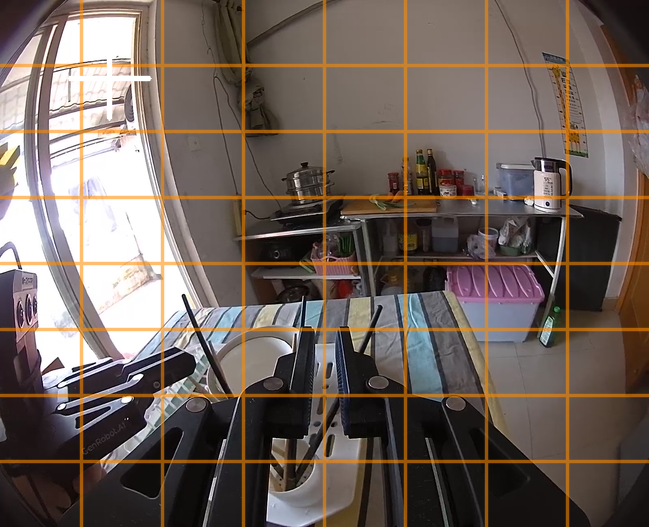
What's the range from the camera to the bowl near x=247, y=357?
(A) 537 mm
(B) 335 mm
(B) 335 mm
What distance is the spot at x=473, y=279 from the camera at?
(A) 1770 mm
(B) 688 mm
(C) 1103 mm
(C) 1103 mm
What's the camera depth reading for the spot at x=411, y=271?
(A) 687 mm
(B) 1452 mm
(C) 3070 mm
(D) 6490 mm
(B) 1452 mm
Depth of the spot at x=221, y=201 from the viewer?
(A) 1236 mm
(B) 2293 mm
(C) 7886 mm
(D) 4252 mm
(A) 1236 mm
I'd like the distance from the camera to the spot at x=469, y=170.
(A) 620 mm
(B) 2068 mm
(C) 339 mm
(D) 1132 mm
(D) 1132 mm
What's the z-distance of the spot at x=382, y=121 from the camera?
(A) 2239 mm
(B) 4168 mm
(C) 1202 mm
(C) 1202 mm
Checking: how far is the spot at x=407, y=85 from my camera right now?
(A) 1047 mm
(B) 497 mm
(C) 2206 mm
(A) 1047 mm
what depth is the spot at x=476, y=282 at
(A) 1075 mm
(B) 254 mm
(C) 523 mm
(A) 1075 mm
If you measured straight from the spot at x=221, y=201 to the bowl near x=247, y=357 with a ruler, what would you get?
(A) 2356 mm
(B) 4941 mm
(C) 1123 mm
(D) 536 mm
(C) 1123 mm
